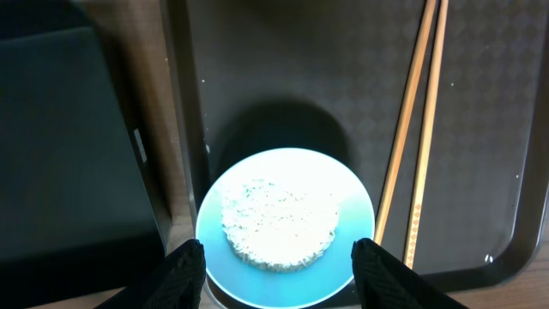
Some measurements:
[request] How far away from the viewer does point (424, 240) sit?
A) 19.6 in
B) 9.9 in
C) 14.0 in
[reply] B) 9.9 in
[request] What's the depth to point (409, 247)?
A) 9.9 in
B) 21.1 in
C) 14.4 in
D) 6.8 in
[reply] A) 9.9 in
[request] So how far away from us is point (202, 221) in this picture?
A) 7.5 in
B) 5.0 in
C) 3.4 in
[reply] A) 7.5 in
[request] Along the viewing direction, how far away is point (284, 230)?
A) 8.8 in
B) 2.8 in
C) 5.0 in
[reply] A) 8.8 in
